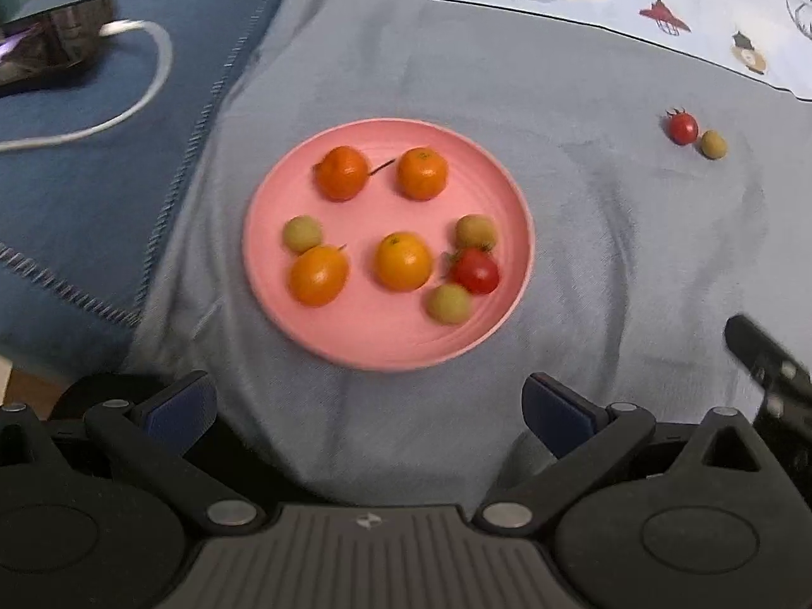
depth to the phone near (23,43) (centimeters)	22.2
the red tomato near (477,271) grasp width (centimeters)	3.5
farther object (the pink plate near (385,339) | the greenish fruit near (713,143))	greenish fruit
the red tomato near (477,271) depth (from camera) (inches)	12.1
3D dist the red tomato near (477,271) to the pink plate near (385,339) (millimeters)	76
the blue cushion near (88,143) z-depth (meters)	0.232
